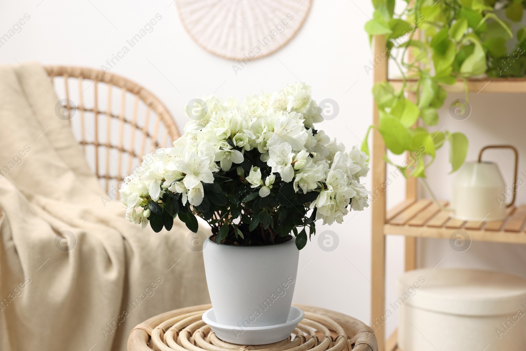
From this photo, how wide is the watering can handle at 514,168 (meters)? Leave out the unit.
0.09
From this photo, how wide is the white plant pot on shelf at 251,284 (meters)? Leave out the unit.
0.14
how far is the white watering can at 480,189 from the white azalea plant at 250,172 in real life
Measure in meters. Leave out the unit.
0.74
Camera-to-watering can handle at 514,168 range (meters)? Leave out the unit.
1.81
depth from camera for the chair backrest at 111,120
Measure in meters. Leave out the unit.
2.29
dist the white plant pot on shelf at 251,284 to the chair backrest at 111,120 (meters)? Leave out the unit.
1.28
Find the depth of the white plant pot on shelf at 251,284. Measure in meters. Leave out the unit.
1.14
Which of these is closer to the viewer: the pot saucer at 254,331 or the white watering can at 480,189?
pot saucer
